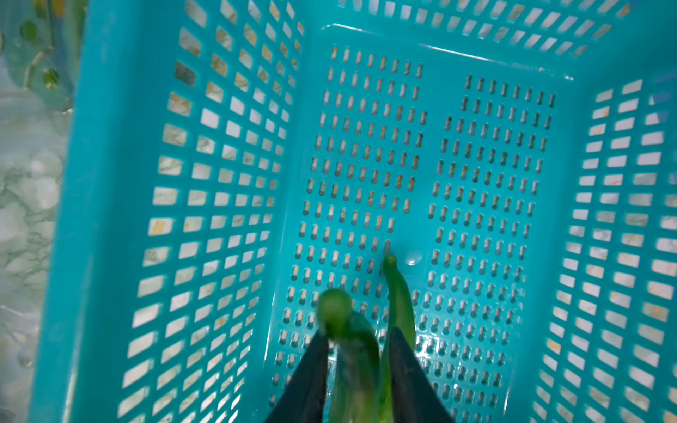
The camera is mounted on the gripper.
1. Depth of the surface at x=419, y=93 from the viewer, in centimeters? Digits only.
17.1
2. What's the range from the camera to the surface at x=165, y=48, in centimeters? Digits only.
7.8
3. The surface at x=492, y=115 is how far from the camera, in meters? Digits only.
0.172
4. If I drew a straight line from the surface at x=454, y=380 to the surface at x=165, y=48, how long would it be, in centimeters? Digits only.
23.9
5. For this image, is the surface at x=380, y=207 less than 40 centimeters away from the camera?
Yes
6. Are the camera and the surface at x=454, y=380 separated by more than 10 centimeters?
Yes
